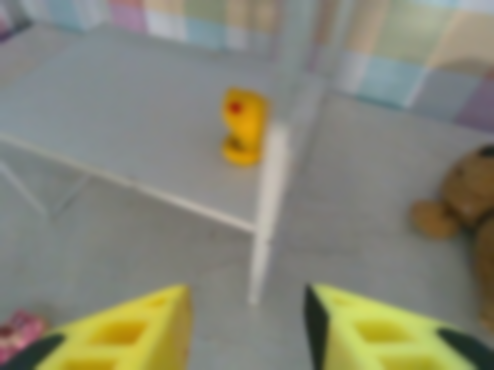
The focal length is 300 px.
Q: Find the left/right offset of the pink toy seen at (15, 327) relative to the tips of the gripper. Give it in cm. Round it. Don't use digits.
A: Left: twenty-one centimetres
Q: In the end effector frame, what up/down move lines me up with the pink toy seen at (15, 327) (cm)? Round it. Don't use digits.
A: Down: seventeen centimetres
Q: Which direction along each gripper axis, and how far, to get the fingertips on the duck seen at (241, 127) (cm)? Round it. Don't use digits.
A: Left: zero centimetres / up: two centimetres / forward: fourteen centimetres
